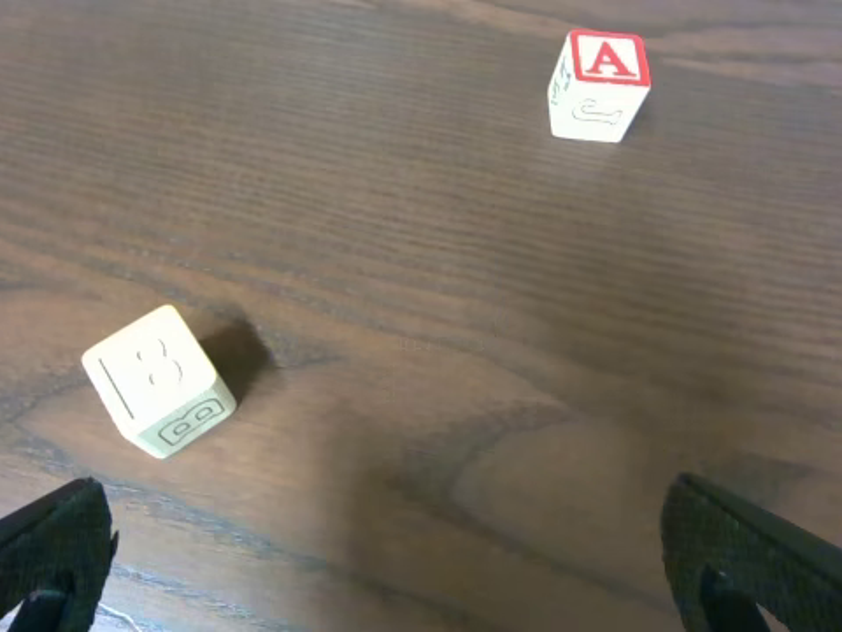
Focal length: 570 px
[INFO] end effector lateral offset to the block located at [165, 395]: 5.9 centimeters left
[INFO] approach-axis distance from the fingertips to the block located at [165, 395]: 6.2 centimeters
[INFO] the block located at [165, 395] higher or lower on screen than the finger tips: higher
